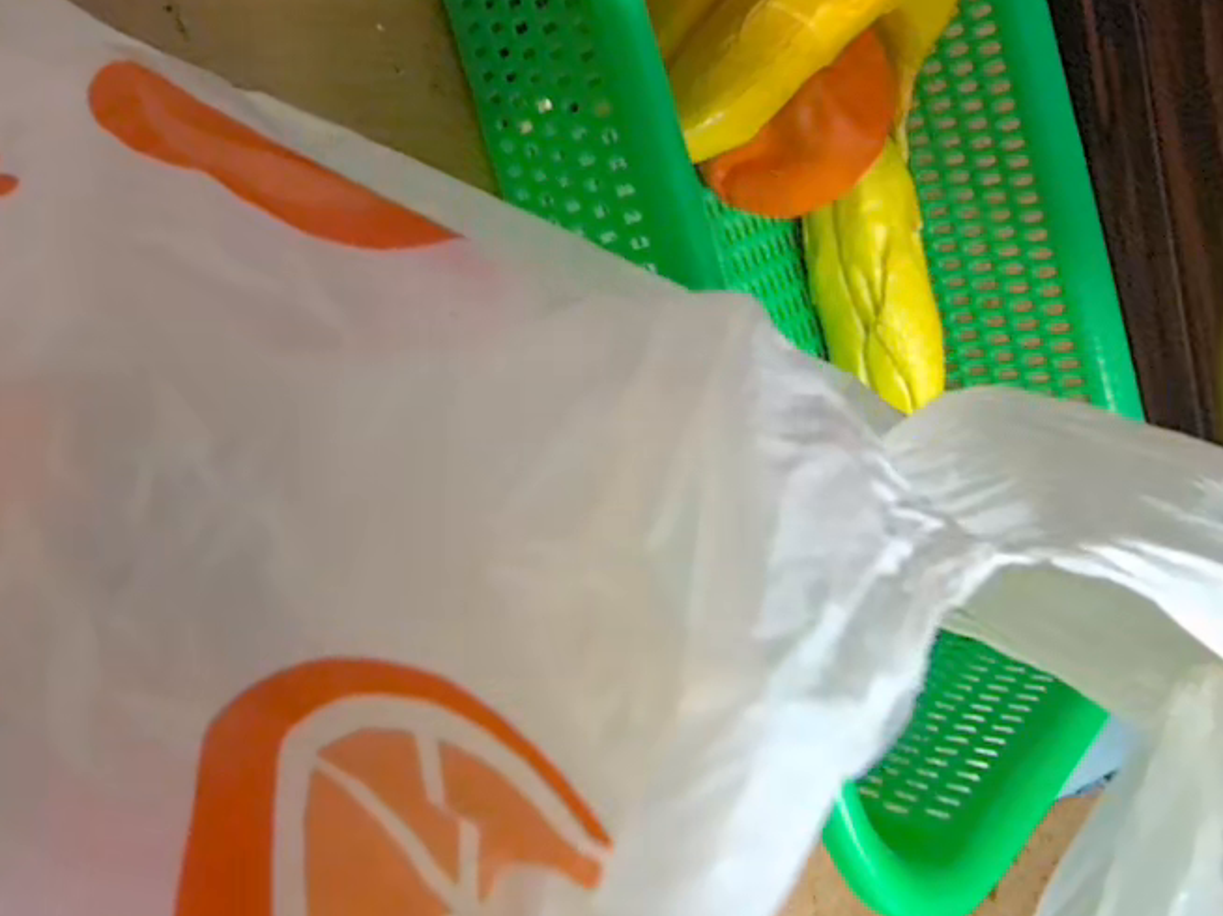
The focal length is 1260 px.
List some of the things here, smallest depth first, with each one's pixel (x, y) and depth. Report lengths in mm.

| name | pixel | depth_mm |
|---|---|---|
| orange fruit | [139, 107] | 144 |
| orange fruit | [820, 143] | 439 |

